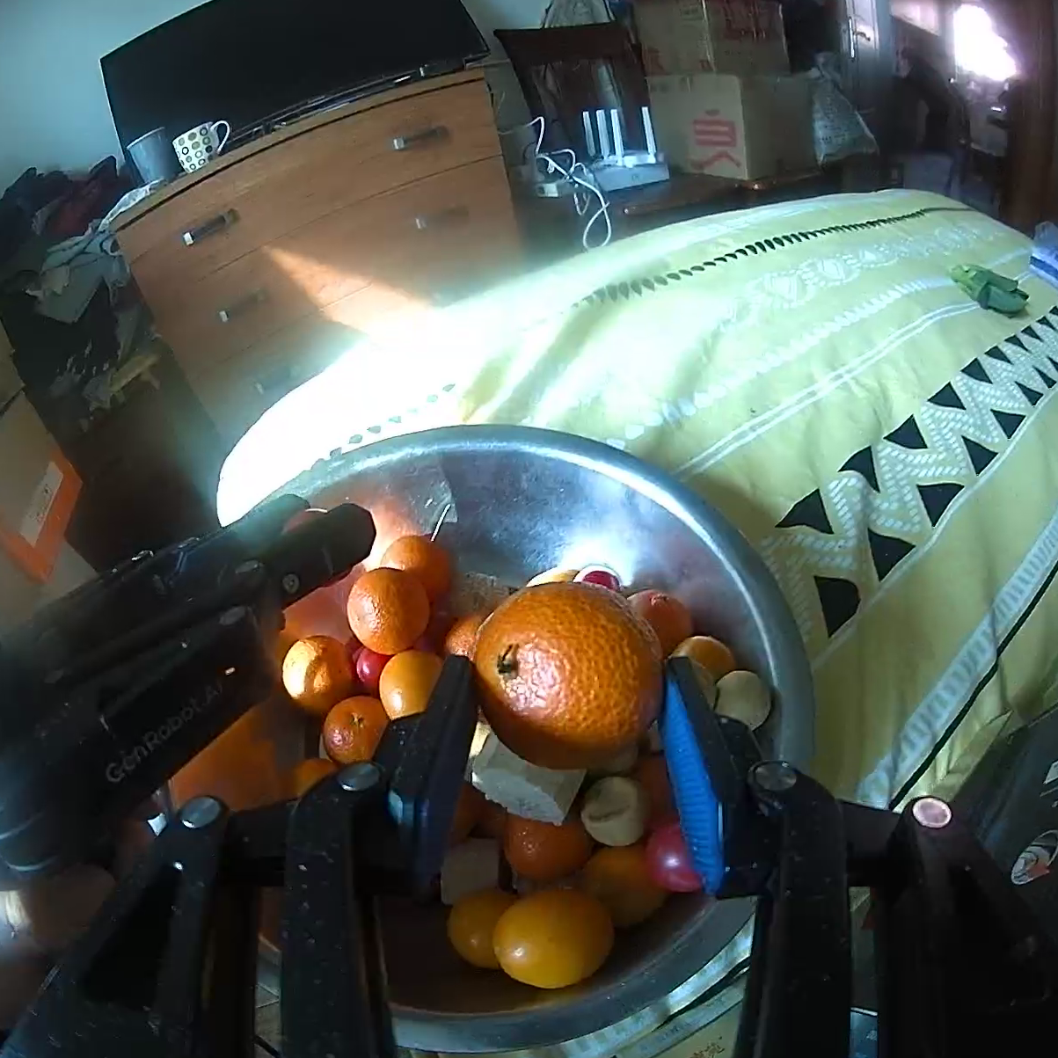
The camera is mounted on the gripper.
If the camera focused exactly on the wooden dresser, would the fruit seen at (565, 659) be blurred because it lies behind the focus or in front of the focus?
in front of the focus
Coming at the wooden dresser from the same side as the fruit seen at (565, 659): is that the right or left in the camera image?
right
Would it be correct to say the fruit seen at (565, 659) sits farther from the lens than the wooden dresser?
no
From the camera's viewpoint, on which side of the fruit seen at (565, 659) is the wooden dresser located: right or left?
left
